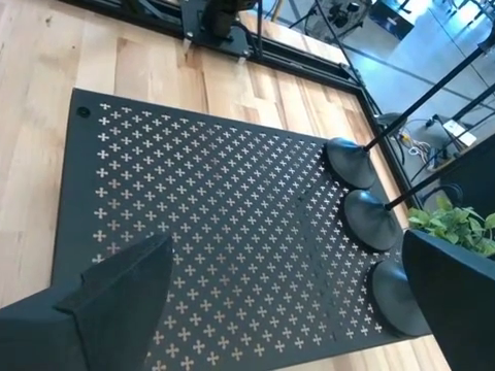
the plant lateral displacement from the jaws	0.239 metres right.
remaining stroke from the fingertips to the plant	0.293 metres.
